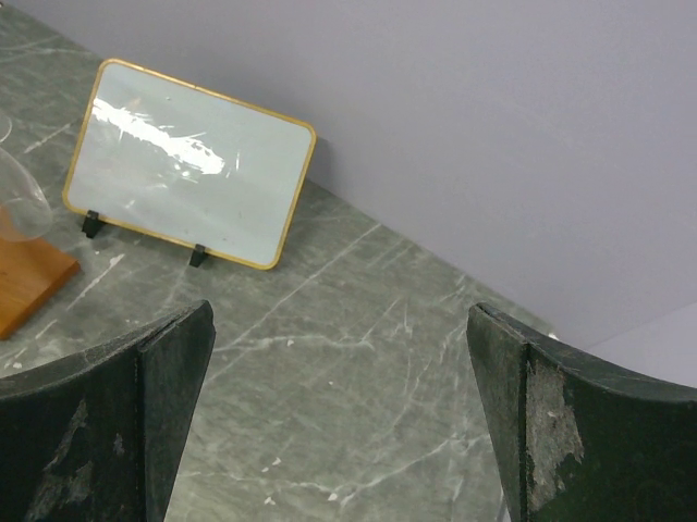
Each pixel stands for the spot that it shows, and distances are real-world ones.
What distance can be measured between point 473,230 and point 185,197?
40.7cm

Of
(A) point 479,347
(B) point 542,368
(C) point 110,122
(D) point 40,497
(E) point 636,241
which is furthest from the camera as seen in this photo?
(C) point 110,122

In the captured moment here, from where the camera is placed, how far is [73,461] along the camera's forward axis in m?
0.072

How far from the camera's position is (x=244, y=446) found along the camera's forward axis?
50.4 centimetres

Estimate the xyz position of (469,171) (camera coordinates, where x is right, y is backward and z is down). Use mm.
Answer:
(146, -552, -112)

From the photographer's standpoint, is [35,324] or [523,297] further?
[523,297]

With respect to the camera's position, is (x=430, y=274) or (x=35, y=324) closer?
(x=35, y=324)

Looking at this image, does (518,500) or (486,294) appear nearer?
(518,500)

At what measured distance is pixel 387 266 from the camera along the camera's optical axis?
672 millimetres

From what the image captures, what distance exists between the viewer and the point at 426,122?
0.531 meters

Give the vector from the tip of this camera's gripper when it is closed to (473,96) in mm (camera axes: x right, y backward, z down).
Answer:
(134, -328, -198)

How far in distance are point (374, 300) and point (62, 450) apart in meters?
0.574

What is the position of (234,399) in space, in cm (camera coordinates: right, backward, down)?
(-15.1, -52.6, 17.5)

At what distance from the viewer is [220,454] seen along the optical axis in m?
0.494

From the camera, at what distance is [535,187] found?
0.521 meters

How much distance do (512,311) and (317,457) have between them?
1.235ft

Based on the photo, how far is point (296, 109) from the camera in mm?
618

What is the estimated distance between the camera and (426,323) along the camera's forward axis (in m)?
0.640

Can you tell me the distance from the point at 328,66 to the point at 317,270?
28.0cm

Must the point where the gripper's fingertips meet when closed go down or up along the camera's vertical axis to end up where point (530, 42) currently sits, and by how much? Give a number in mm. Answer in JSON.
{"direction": "up", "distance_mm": 225}

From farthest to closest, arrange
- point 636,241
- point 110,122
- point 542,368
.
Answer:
point 110,122, point 636,241, point 542,368

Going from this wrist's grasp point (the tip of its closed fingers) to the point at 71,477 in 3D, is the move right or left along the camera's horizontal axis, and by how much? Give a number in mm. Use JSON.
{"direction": "left", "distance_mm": 45}

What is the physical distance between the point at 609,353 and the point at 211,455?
54.1cm

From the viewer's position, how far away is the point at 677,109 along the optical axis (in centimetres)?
38.9

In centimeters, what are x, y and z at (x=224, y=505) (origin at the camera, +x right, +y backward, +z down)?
(-14.6, -47.1, 27.5)

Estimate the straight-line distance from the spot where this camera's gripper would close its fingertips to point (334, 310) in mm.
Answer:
471

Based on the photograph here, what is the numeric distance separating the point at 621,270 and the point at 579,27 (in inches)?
12.01
